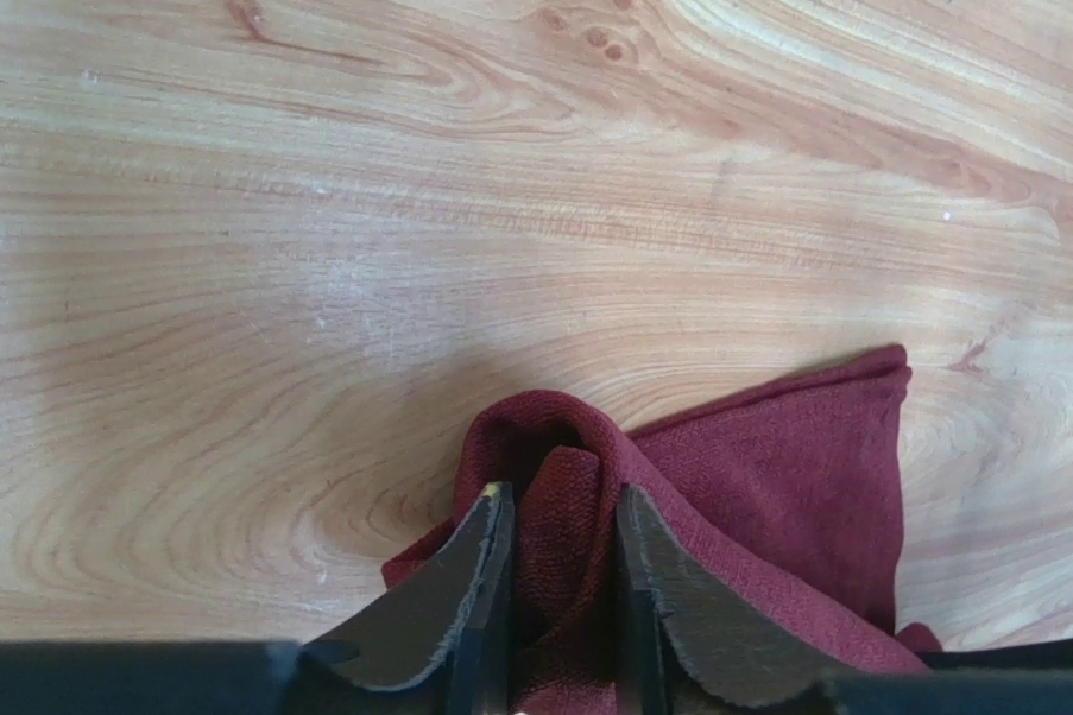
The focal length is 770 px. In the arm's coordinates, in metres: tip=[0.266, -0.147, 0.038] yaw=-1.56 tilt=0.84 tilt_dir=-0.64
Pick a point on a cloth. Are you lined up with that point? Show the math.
Cloth: at (763, 469)
Spot straight below the gripper: (566, 505)
Error right in the image: about 0.090 m
Error up in the image: about -0.018 m (measured in the arm's xy plane; from this camera angle, the point appears above the landing spot)
Image right, in the arm's axes = (cos(yaw), sin(yaw)) = (cos(-1.56), sin(-1.56)) = (0.011, -1.000)
Image up, in the arm's axes = (-sin(yaw), cos(yaw)) = (1.000, 0.011)
Move = error right * image right + error up * image up = 0.090 * (0.011, -1.000) + (-0.018) * (1.000, 0.011) = (-0.017, -0.090) m
Goal = tip + move = (0.266, -0.147) + (-0.017, -0.090) = (0.249, -0.237) m
Distance to move = sqrt((-0.017)^2 + (-0.090)^2) = 0.092 m
Lined up (within 0.02 m)? 0.092 >= 0.02, so no
